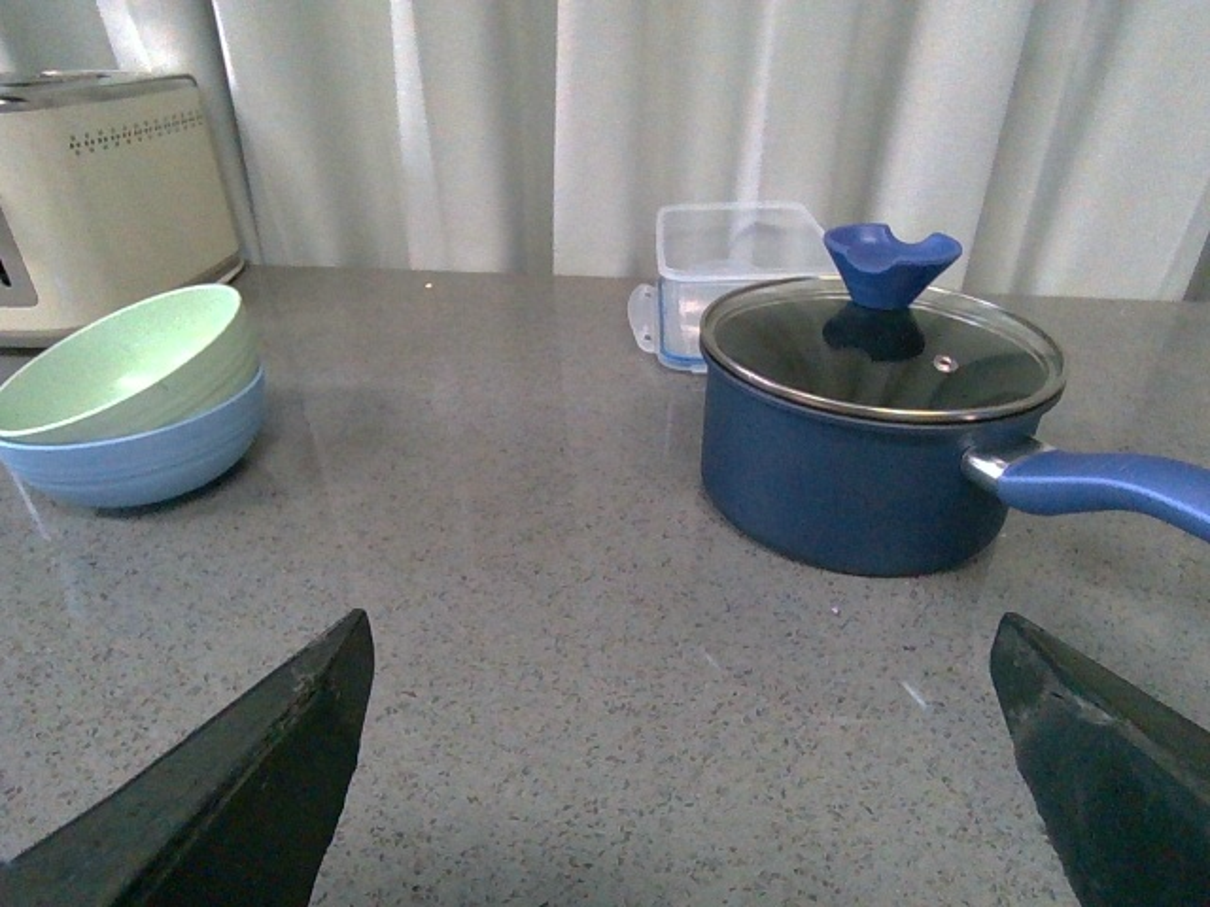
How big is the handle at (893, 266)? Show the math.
Physical size ≈ 4.7 cm
Edges: (836, 266), (948, 266)
Size in pixels = 948 − 836 = 112 px
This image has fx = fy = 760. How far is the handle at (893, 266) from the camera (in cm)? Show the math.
Depth = focal length × physical size / size in pixels = 760 × 4.7 / 112 = 31.9 cm
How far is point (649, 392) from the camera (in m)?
0.514
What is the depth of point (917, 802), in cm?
24.5
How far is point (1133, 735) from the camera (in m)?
0.076
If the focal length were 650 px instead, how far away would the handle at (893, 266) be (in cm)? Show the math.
Depth = focal length × physical size / size in pixels = 650 × 4.7 / 112 = 27.3 cm
